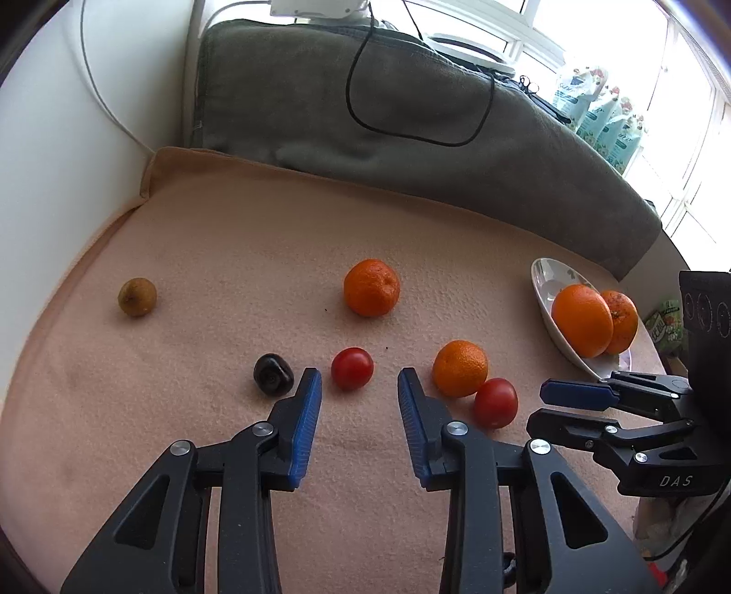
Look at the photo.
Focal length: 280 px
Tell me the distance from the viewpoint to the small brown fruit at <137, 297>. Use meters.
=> 0.143
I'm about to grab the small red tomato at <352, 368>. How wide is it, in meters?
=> 0.026
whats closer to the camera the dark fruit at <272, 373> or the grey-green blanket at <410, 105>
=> dark fruit
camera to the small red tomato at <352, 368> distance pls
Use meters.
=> 0.156
